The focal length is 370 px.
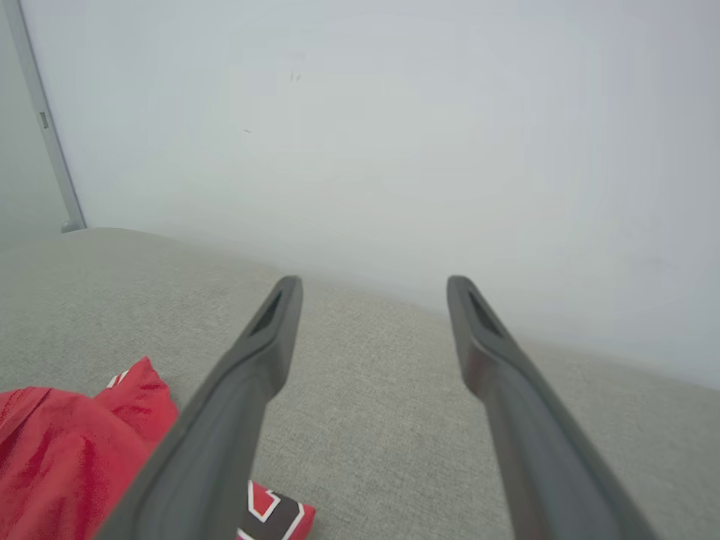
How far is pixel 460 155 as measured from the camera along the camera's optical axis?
1.662ft

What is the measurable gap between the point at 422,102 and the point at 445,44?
7.4 centimetres

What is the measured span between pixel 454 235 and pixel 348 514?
16.41 inches

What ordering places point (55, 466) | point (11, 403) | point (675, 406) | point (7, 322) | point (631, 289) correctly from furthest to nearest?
1. point (631, 289)
2. point (7, 322)
3. point (675, 406)
4. point (11, 403)
5. point (55, 466)

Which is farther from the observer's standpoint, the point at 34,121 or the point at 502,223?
the point at 34,121

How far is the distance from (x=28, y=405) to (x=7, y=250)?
48.7 centimetres

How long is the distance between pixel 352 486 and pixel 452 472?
7.1cm

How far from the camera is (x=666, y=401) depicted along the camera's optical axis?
1.085 ft

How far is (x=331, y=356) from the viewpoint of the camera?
1.165ft

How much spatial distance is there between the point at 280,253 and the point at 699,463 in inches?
25.64

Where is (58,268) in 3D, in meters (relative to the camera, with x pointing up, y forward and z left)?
(0.002, 0.501, 0.413)

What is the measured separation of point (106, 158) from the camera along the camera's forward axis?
86.2 cm

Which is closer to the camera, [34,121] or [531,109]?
[531,109]

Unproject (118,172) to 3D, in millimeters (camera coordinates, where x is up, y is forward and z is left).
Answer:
(231, 862, 567)

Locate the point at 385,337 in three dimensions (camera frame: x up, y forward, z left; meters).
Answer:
(-0.070, 0.391, -0.027)

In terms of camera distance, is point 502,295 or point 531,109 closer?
point 531,109

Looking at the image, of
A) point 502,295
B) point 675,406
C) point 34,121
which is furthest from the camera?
point 34,121

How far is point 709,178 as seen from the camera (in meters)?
0.395

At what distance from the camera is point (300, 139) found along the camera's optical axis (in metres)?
0.608

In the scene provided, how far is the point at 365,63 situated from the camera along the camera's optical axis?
0.514 m

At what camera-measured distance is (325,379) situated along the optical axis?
32.7 centimetres

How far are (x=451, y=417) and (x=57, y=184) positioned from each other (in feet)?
3.716

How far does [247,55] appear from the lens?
0.592 m
